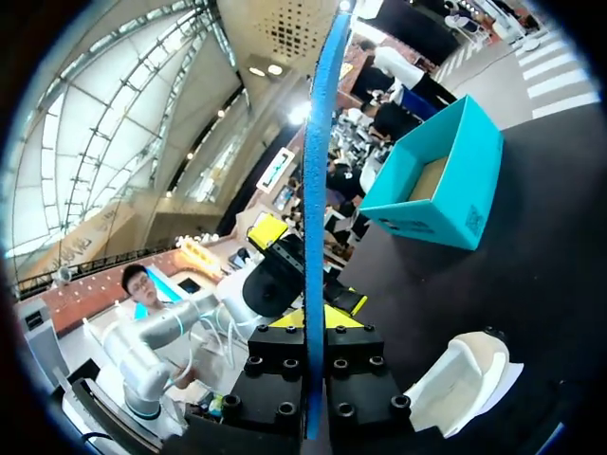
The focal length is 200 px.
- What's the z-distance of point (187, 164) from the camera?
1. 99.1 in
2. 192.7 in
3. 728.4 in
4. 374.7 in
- 2.
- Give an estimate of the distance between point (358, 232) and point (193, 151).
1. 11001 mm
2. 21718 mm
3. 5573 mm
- 3.
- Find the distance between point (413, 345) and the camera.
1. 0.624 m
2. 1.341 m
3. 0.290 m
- 3.
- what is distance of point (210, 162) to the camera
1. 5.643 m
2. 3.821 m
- 1.
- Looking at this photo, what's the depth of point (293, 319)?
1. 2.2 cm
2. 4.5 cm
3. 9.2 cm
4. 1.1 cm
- 3.
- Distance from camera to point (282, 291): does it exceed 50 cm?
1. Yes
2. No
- 2.
